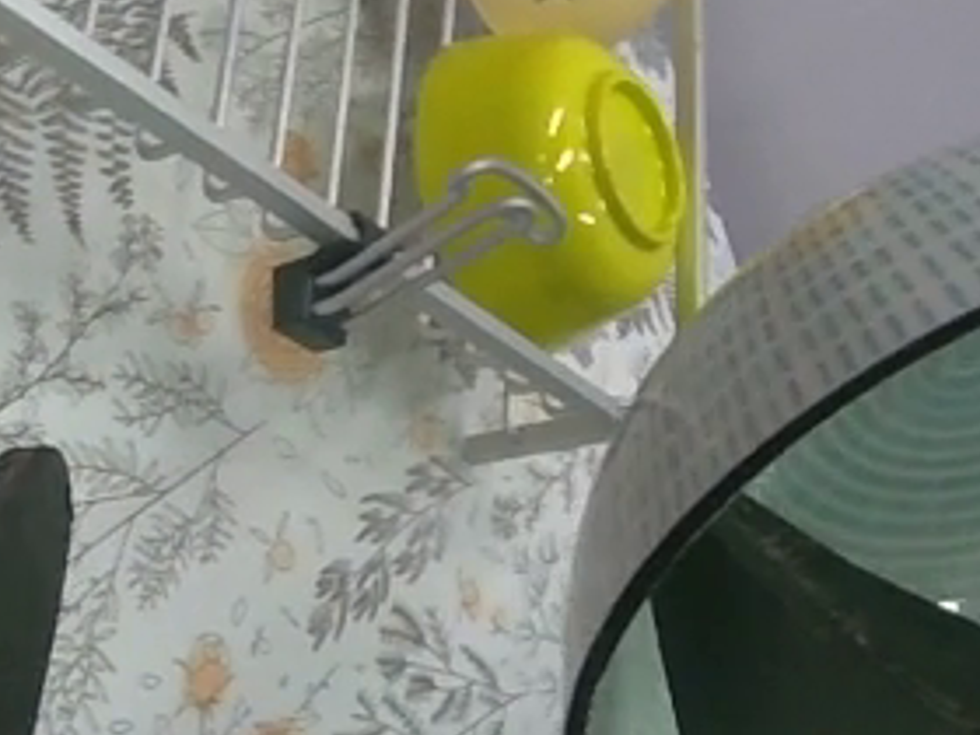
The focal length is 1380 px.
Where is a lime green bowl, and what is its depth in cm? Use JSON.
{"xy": [551, 106], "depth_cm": 42.5}
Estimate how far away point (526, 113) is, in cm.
42.2
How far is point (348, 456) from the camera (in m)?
0.454
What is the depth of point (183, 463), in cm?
39.4
